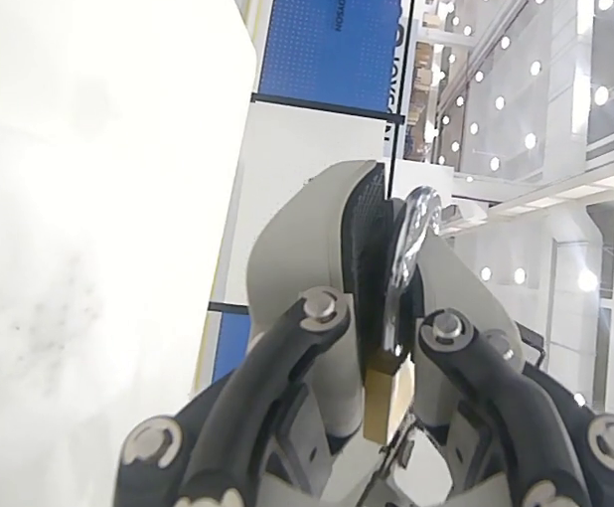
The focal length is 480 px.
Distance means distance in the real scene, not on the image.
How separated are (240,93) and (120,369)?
1.306 feet

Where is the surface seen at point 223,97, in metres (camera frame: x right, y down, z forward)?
(-0.104, -0.192, 0.598)

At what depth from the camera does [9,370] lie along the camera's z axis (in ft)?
0.974

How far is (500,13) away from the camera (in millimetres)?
7337

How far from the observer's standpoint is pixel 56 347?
0.341 meters

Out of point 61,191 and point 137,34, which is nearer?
point 61,191

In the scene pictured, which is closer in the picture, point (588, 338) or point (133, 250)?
point (133, 250)

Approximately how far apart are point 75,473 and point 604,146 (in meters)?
7.564

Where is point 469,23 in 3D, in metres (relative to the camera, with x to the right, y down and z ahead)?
(2.786, -4.018, 7.624)

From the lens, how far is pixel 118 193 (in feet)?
1.253

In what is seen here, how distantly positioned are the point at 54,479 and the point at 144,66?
0.310 meters

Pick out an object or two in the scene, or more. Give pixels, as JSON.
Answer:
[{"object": "silver shackle", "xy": [414, 233]}]

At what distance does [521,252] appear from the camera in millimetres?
7674

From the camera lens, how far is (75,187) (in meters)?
0.322

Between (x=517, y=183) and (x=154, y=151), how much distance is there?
7837 mm

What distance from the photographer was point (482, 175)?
7944 millimetres

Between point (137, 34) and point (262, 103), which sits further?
point (262, 103)

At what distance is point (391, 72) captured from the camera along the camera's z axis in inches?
124.62
